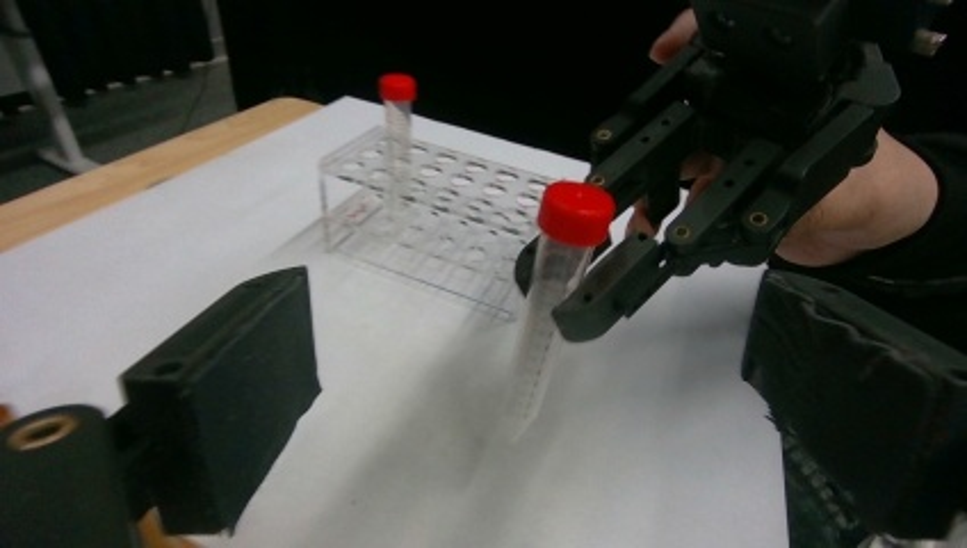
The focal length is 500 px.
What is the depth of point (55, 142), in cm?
146.7
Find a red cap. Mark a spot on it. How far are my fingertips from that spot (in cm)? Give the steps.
Where the fingertips would meet: pixel (525, 307), depth ≈ 11.4 cm
Red cap: pixel (575, 215), depth ≈ 13.6 cm
Forward = object depth - fingertip depth = 13.6 - 11.4 = 2.2 cm
Right of the fingertips ≈ 1.6 cm
Down from the fingertips ≈ -2.4 cm
Total distance = √(forward² + right² + down²) = √(2.2² + 1.6² + (-2.4)²) = 3.6 cm
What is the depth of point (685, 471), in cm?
26.2
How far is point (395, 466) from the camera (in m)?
0.247
